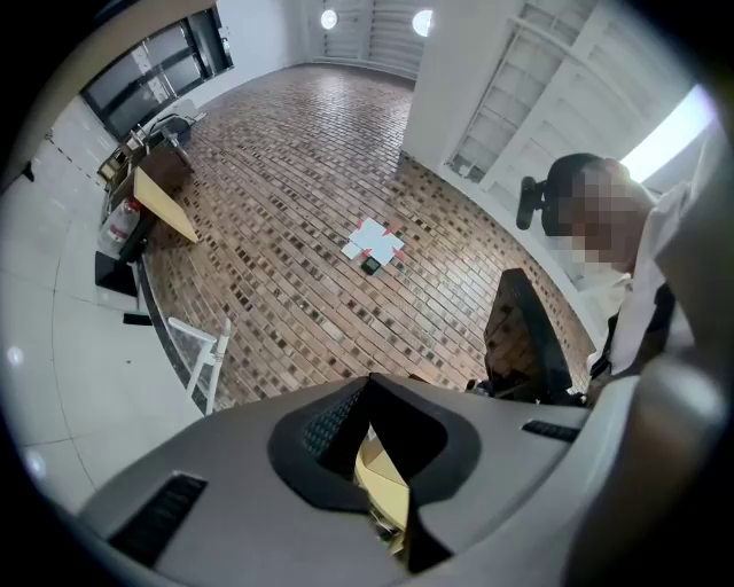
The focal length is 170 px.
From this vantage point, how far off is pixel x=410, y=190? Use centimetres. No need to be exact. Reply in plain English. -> The camera sees pixel x=410, y=190 at a depth of 115 cm.
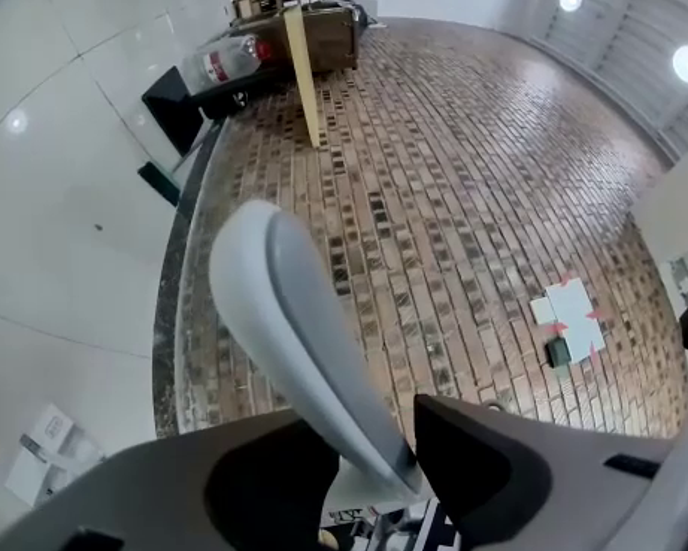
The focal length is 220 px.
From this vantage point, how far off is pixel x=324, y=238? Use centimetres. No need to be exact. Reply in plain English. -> The camera sees pixel x=324, y=238 at a depth of 79 cm.
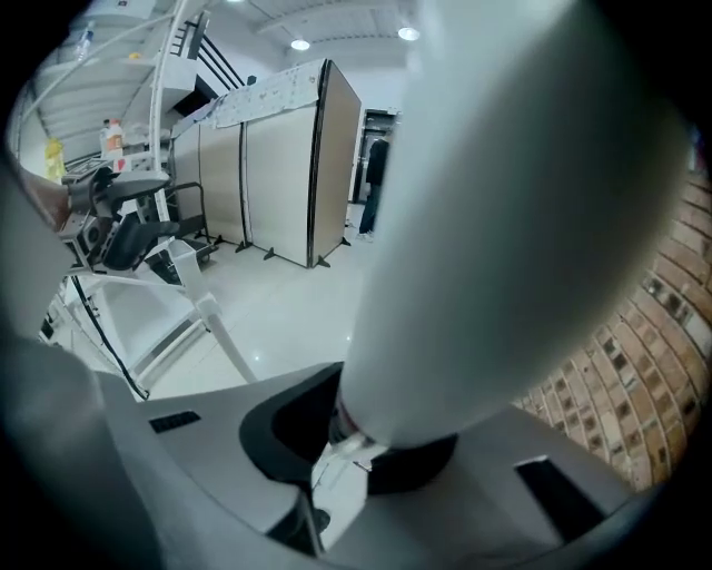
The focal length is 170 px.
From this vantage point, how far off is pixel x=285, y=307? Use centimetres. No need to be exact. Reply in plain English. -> The camera sees pixel x=285, y=307 at a depth of 114 cm.
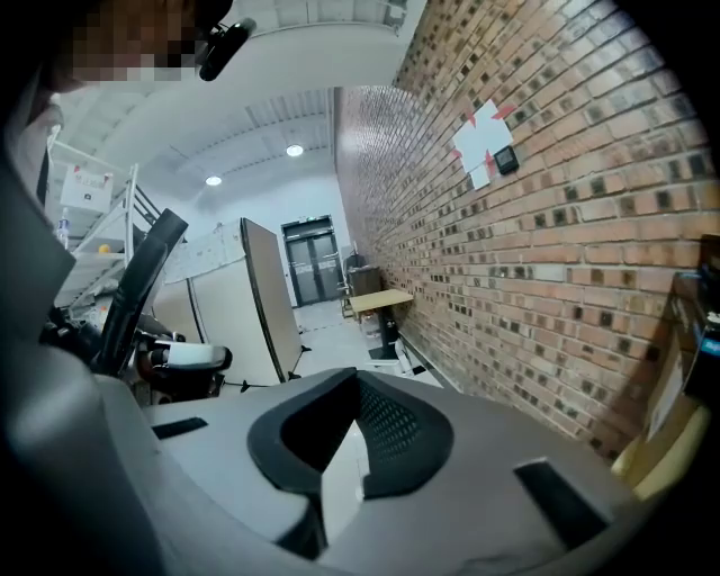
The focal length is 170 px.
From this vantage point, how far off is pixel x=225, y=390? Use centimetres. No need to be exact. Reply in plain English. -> The camera sees pixel x=225, y=390 at a depth of 147 cm.
